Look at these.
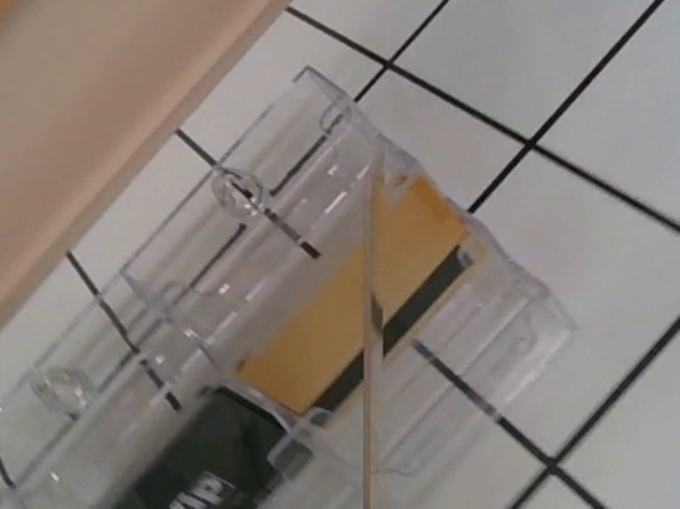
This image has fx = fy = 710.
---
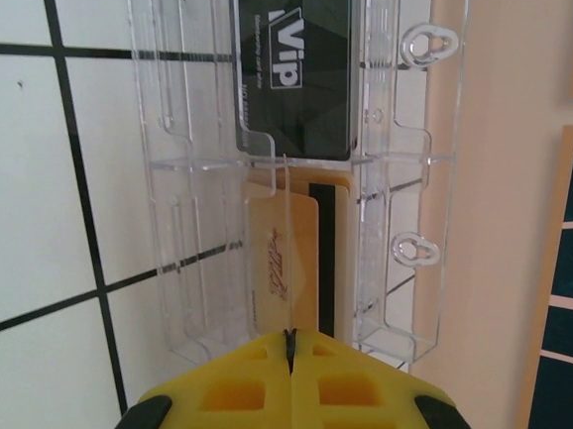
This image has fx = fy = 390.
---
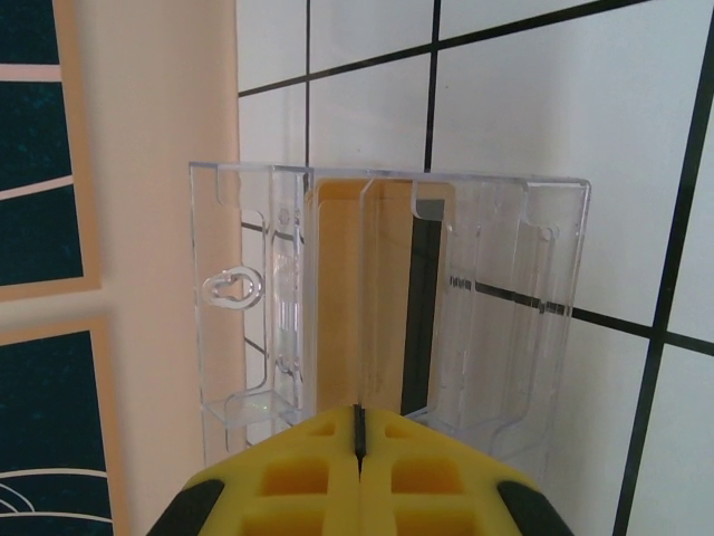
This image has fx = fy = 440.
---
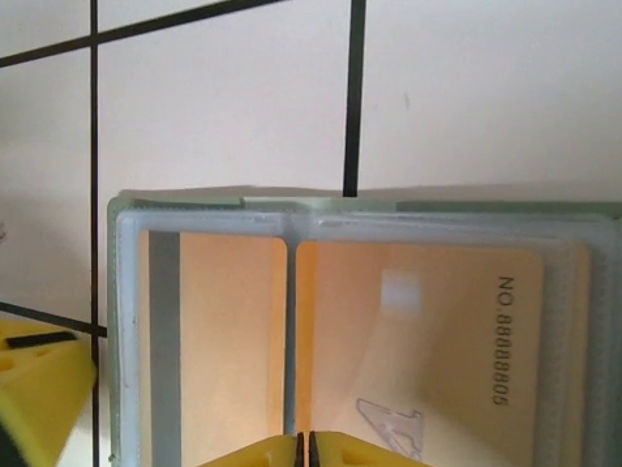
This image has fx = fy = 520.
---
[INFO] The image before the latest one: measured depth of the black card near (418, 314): 17.0 centimeters
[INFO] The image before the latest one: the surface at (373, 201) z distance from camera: 14.8 centimeters
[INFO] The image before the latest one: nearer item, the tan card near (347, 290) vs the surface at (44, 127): the tan card near (347, 290)
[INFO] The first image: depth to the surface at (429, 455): 27.3 centimeters
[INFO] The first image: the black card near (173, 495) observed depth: 25.1 centimeters
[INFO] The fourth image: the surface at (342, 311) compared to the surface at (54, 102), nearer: the surface at (342, 311)
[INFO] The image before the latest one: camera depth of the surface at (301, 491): 7.3 centimeters
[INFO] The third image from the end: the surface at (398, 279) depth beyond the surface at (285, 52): 21.8 centimeters
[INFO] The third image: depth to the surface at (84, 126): 31.1 centimeters
